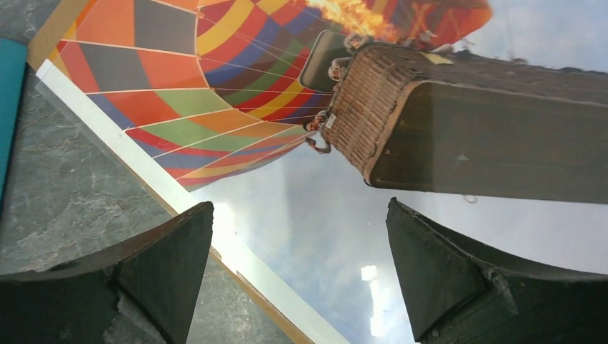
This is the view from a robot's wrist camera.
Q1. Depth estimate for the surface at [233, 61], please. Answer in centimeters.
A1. 22

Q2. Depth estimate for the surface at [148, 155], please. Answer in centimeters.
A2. 23

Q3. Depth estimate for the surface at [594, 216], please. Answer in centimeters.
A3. 18

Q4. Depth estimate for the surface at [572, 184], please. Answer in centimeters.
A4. 19

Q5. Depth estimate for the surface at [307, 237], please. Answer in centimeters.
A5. 21

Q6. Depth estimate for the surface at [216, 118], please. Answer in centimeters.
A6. 22

